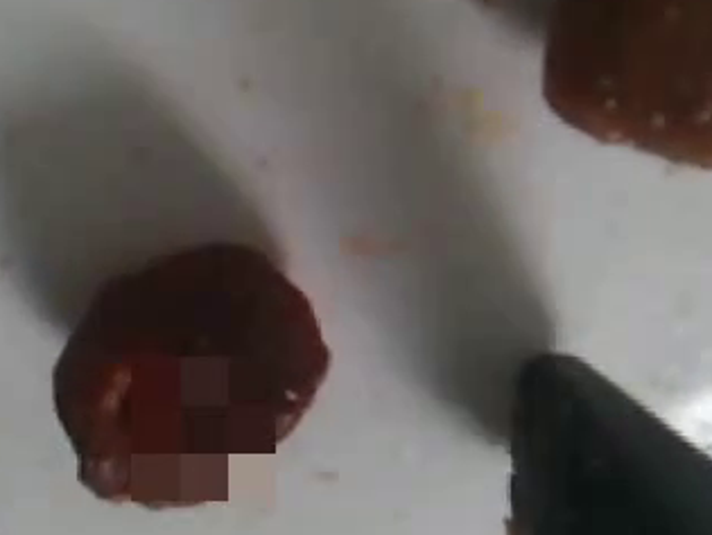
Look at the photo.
[INFO] range to the surface at column 704, row 511: 9.1 cm
[INFO] measured depth of the surface at column 697, row 346: 13.1 cm
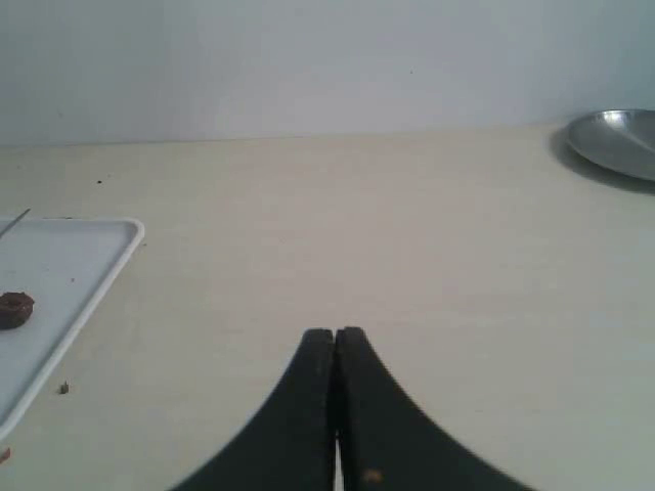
[INFO] range to the surface at column 645, row 351: 33.9 cm
[INFO] measured depth of the surface at column 254, row 136: 67.7 cm
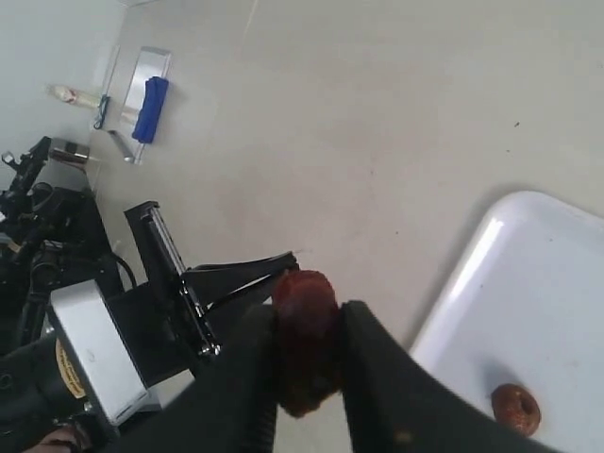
[INFO] range to the surface at column 389, row 197: 42.3 cm
[INFO] measured depth of the surface at column 566, row 177: 29.7 cm
